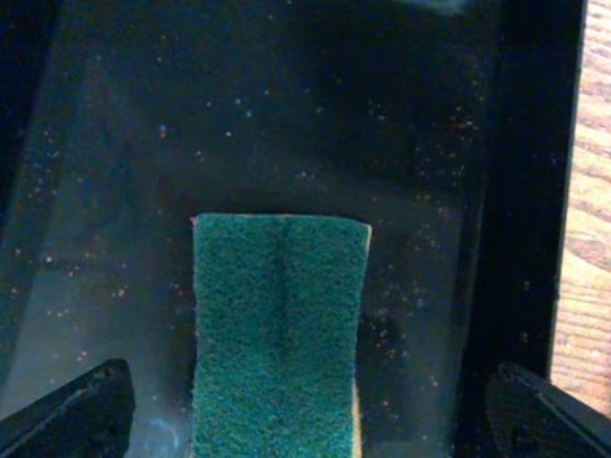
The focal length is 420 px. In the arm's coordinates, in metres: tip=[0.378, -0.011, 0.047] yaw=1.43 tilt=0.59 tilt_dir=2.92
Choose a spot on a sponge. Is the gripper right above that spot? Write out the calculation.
Sponge: pixel (280, 264)
Where the gripper would land: (300, 354)
Offset right in the image ≈ -0.007 m
Offset up in the image ≈ 0.030 m
Image right, in the arm's axes = (cos(yaw), sin(yaw)) = (cos(1.43), sin(1.43)) = (0.140, 0.990)
Image up, in the arm's axes = (-sin(yaw), cos(yaw)) = (-0.990, 0.140)
Move = offset right * image right + offset up * image up = -0.007 * (0.140, 0.990) + 0.030 * (-0.990, 0.140) = (-0.031, -0.003) m
New position = tip + move = (0.378, -0.011) + (-0.031, -0.003) = (0.347, -0.014) m
Length of the move = sqrt((-0.031)^2 + (-0.003)^2) = 0.031 m
Lined up (within 0.02 m)? 0.031 >= 0.02, so no
